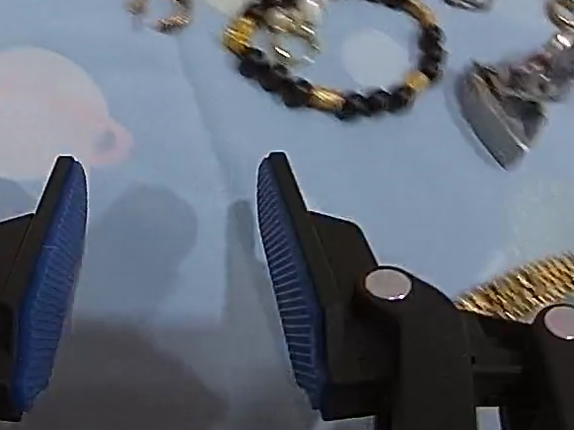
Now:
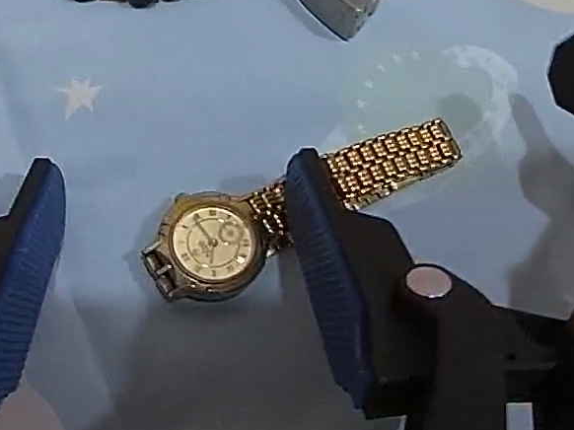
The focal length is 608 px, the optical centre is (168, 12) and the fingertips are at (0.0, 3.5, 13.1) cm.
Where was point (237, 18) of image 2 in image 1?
[422, 138]
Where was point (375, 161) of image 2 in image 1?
[527, 286]
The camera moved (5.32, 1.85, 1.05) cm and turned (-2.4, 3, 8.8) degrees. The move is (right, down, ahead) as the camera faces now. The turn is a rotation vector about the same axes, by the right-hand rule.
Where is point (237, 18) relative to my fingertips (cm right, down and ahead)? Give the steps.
Match in image 1: (422, 138)
Lens distortion: too large to triangulate
Depth ≈ 15.9 cm
Right of the camera = (x − centre x) × depth ÷ focal length = (237 − 168) × 15.9 ÷ 608 = 1.8 cm
Down from the camera = (y − centre y) × depth ÷ focal length = (18 − 12) × 15.9 ÷ 608 = 0.2 cm
From the fingertips = (right, down, depth) − fingertips = (1.8, 0.2, 15.9) − (0.0, 3.5, 13.1) = (1.8, -3.3, 2.8) cm
Would the fingertips close on that exact spot? no
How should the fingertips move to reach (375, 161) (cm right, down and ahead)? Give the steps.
Match in image 1: (527, 286)
Lens distortion: too large to triangulate
Depth ≈ 13.1 cm
Right of the camera ≈ 4.8 cm
Down from the camera ≈ 3.4 cm
From the fingertips = (right, down, depth) − fingertips = (4.8, 3.4, 13.1) − (0.0, 3.5, 13.1) = (4.8, -0.1, 0.0) cm
Would the fingertips close on that exact spot? maybe
